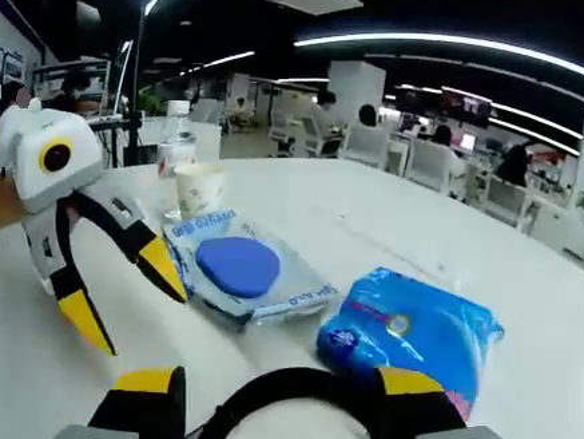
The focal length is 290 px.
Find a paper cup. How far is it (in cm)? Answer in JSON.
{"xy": [199, 180], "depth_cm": 34.9}
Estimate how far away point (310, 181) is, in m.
0.710
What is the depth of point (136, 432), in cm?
5.8
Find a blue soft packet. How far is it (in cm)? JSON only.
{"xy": [396, 320], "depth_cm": 19.1}
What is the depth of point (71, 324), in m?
0.200
